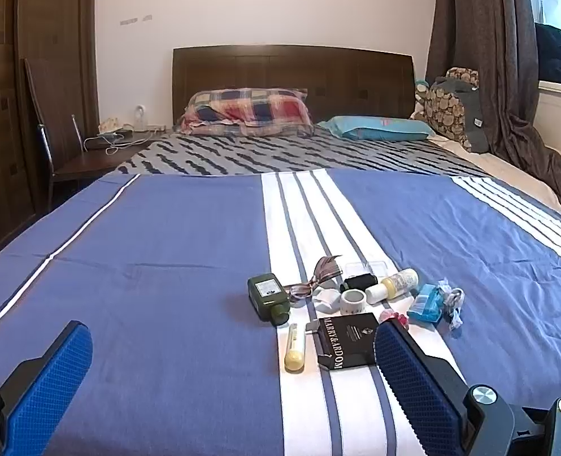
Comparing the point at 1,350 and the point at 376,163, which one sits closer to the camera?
the point at 1,350

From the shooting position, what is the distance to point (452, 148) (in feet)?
5.296

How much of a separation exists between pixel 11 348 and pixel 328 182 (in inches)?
33.56

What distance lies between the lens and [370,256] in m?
0.581

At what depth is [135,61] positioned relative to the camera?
188.8 cm

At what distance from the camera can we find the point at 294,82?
1.934 m

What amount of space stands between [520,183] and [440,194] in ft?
1.697

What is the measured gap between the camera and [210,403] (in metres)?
0.305

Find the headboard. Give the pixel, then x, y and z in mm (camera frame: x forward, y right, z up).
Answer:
(291, 75), at (1920, 84, 897)

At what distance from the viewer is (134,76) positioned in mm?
1924

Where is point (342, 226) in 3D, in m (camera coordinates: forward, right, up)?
(0.702, 0.126, 0.003)

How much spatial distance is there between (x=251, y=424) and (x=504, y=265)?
21.26 inches

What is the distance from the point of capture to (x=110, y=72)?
1.902 metres

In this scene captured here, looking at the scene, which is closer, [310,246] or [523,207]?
[310,246]

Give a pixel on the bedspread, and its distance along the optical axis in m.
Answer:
(178, 291), 0.478 m

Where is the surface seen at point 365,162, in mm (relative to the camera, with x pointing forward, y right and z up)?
(1226, 311, 235)

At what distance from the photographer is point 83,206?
2.481ft

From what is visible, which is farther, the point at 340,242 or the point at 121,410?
the point at 340,242

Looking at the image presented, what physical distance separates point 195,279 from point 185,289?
0.096 feet
